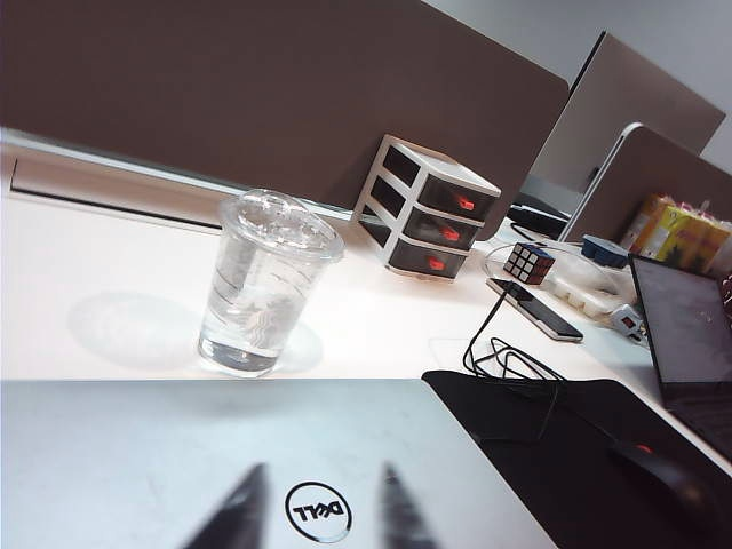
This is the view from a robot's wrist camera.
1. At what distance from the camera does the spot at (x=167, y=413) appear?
About 0.310 m
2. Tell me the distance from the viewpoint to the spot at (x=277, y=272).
About 0.356 m
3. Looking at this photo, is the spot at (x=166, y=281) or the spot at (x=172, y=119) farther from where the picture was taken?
The spot at (x=172, y=119)
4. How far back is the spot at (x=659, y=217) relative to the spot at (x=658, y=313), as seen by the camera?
About 0.318 m
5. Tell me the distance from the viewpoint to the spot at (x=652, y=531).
About 0.428 m
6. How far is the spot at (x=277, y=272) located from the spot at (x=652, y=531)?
About 0.371 m
